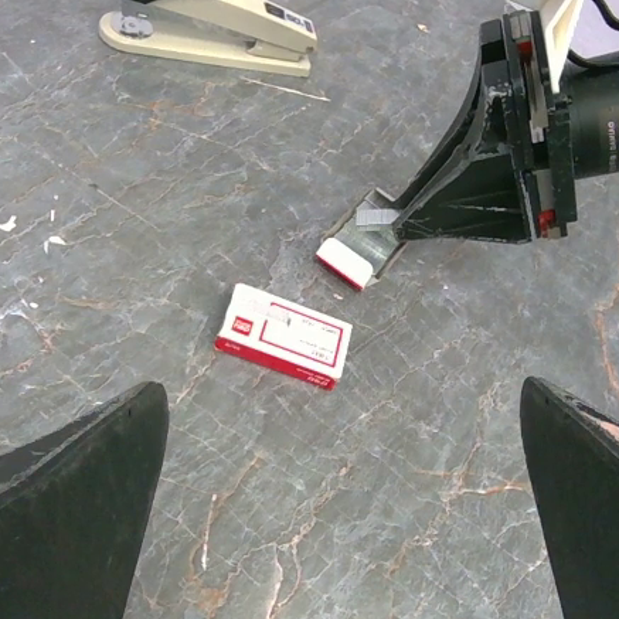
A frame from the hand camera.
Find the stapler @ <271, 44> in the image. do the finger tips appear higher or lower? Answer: lower
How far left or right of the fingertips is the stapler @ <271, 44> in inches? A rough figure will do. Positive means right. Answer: -2
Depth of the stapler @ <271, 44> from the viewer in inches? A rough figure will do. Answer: 18
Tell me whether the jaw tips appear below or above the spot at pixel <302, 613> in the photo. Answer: above
